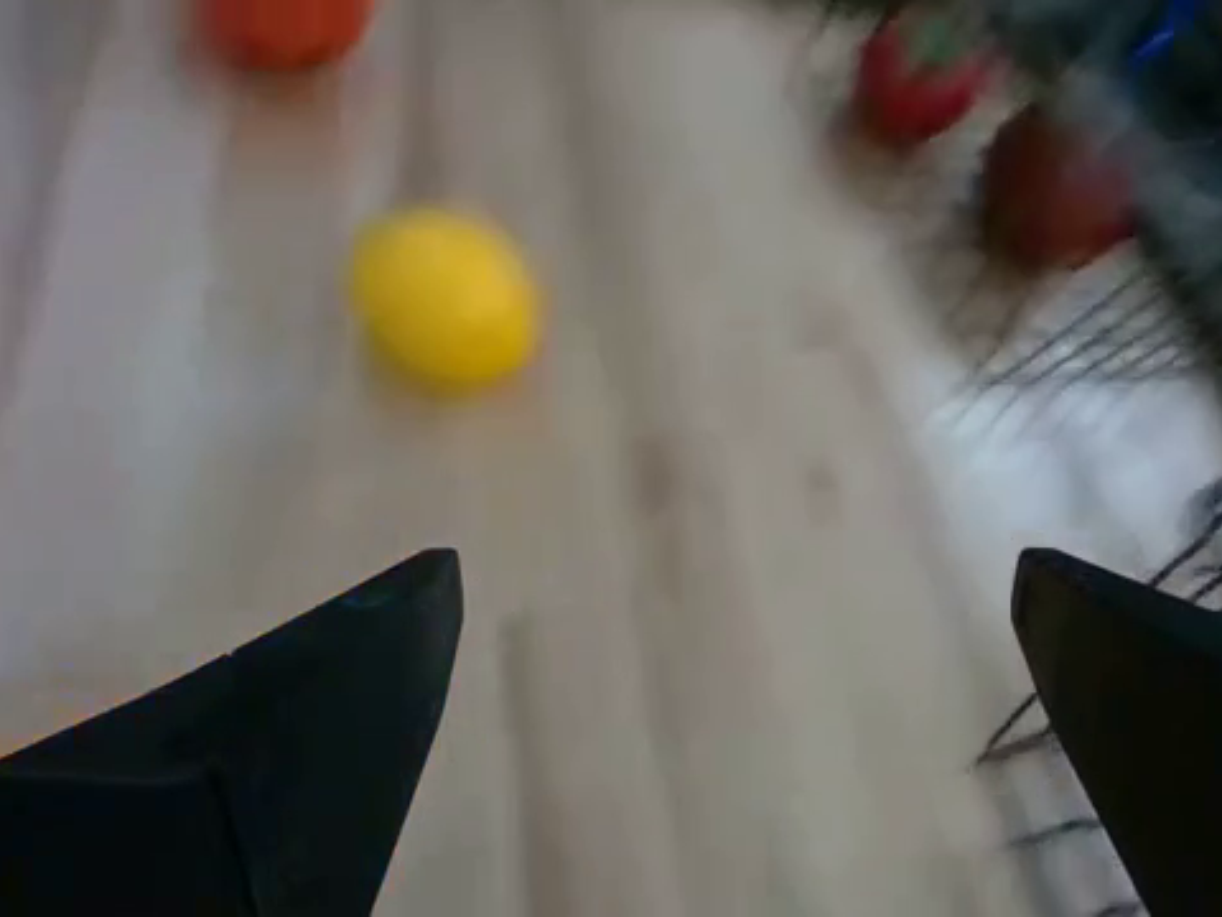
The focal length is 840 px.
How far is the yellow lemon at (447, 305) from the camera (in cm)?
26.2
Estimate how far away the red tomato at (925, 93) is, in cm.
44.8
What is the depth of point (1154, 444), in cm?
40.4
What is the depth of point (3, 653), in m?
0.20
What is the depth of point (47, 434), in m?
0.23
